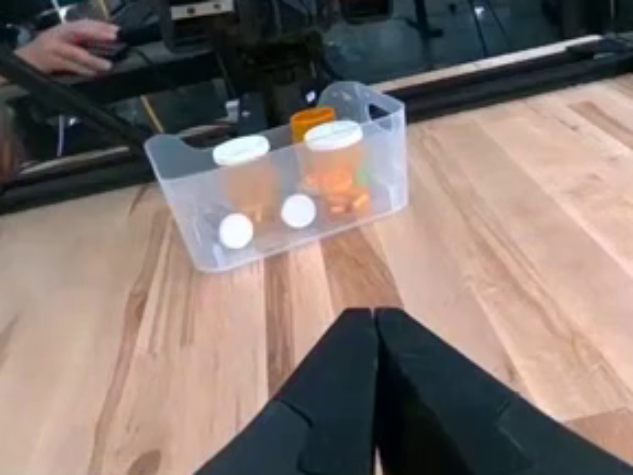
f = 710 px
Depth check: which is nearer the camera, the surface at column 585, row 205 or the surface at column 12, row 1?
surface at column 585, row 205
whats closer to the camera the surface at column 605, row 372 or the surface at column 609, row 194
surface at column 605, row 372
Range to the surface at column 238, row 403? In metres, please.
0.395
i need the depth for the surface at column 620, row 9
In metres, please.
3.536
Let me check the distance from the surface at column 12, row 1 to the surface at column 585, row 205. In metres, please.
3.588
